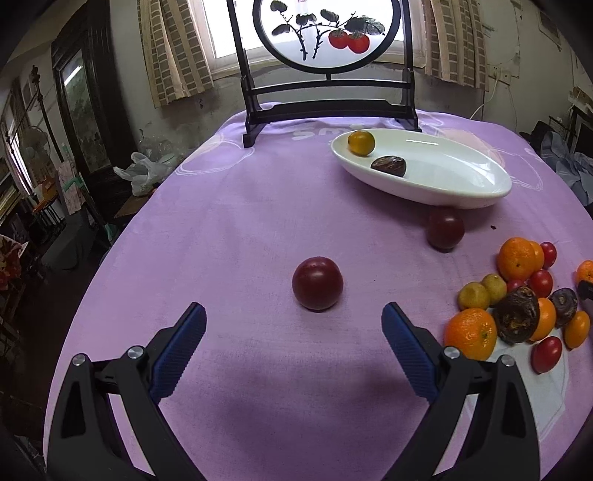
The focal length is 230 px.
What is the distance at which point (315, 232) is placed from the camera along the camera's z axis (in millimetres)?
224

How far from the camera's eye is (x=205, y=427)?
0.363 ft

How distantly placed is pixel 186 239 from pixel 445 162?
1.261ft

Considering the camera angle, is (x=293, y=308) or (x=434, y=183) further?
(x=434, y=183)

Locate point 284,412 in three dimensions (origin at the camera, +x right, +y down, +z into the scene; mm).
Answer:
(-6, 109, 118)

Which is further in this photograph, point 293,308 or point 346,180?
point 346,180

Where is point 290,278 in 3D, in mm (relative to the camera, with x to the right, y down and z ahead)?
(-2, 29, 192)

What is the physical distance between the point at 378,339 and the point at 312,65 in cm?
48.0

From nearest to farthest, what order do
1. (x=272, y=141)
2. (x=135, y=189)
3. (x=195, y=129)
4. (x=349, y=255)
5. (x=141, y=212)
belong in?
1. (x=349, y=255)
2. (x=141, y=212)
3. (x=272, y=141)
4. (x=135, y=189)
5. (x=195, y=129)

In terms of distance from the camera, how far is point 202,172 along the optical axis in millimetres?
340

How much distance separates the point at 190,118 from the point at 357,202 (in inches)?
46.91

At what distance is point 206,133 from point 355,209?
115.9 cm

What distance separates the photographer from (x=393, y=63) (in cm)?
70.7

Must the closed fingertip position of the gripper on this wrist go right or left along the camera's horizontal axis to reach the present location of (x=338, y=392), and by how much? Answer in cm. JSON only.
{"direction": "right", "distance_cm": 2.9}

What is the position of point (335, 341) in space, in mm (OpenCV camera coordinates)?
(30, 69, 149)

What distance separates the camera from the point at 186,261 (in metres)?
0.216

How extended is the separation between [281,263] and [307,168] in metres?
0.167

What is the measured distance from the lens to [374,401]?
0.114 meters

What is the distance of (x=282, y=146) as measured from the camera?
1.243 ft

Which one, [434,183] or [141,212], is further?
[141,212]

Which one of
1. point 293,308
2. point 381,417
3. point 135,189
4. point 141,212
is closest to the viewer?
point 381,417

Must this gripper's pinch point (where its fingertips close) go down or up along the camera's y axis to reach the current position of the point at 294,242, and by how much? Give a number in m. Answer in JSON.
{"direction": "up", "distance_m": 0.036}

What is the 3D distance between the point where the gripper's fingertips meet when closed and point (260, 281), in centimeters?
6.8

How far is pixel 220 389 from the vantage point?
0.131 meters

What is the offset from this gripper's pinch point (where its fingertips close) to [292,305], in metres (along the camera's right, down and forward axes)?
(0.000, 0.014, 0.043)

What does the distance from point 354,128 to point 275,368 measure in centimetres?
43.5

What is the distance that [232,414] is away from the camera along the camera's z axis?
11.8 centimetres
